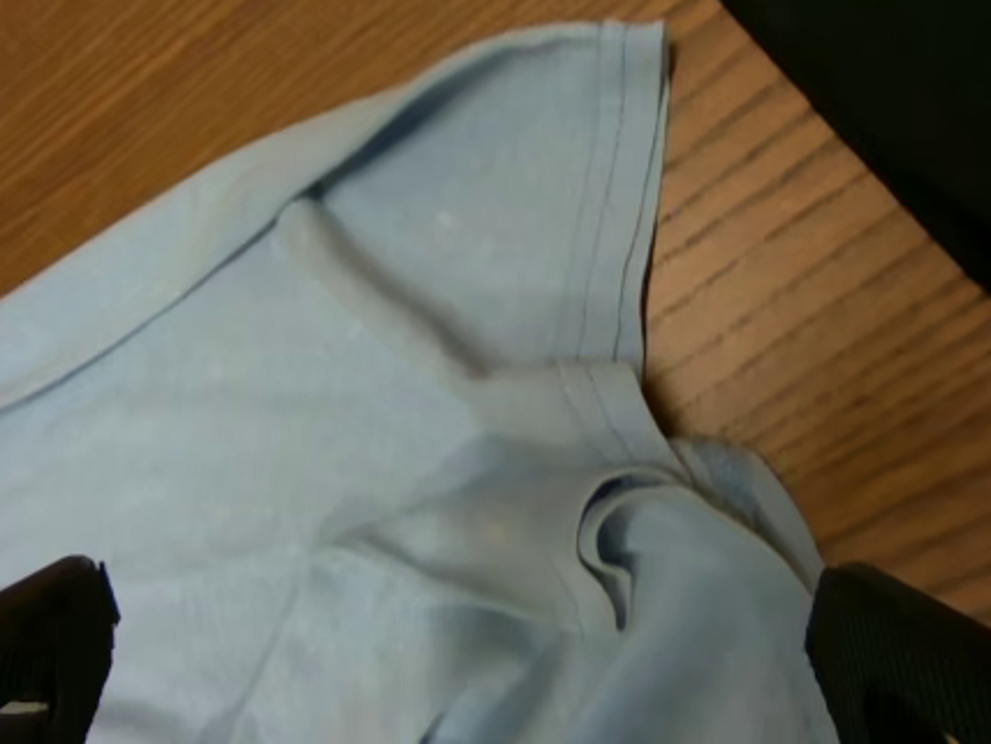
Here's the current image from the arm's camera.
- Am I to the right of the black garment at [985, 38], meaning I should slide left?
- no
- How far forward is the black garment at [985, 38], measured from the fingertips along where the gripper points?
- 103mm ahead.
